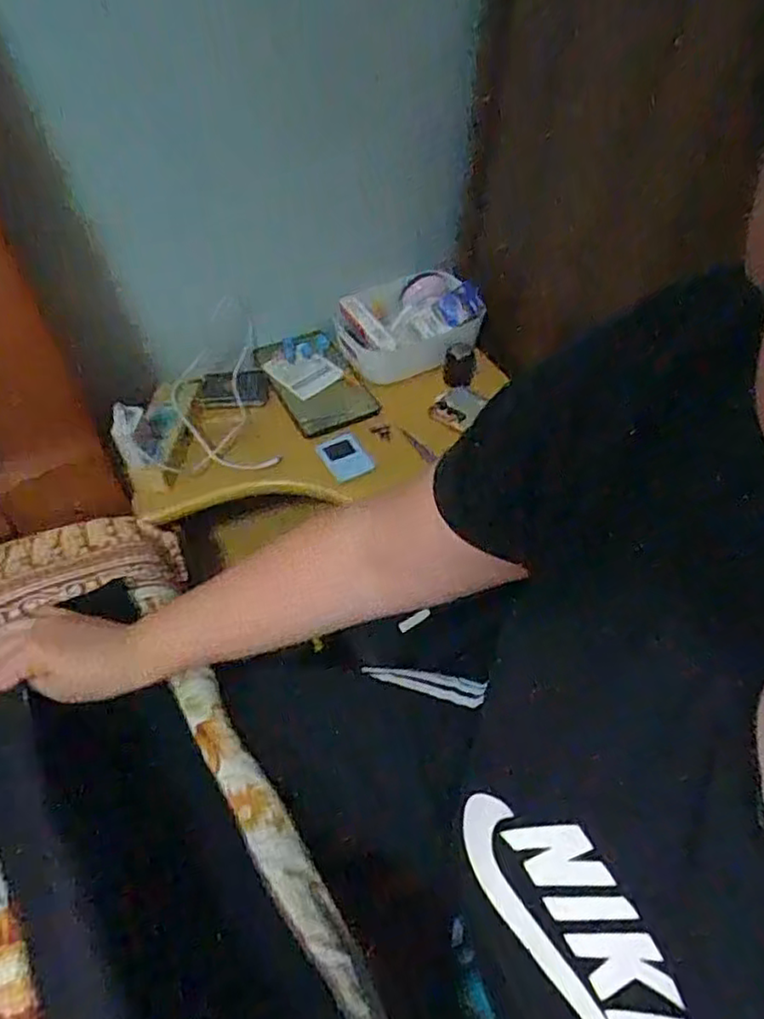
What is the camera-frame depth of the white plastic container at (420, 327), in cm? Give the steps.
Edges: (343, 349), (482, 302)
Physical size across the line of sight ≈ 21.4 cm
Size in the image = √((482 − 343)² + (349 − 302)²) = 147 px
Focal length ≈ 650 px
Depth = focal length × physical size ÷ size in the image = 650 × 21.4 ÷ 147 = 94.6 cm
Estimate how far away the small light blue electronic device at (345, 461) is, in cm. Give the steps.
Edges: (333, 436), (358, 478)
Physical size across the line of sight ≈ 6.2 cm
Size in the image = √((358 − 333)² + (478 − 436)²) = 49 px
Depth = focal length × physical size ÷ size in the image = 650 × 6.2 ÷ 49 = 82.2 cm
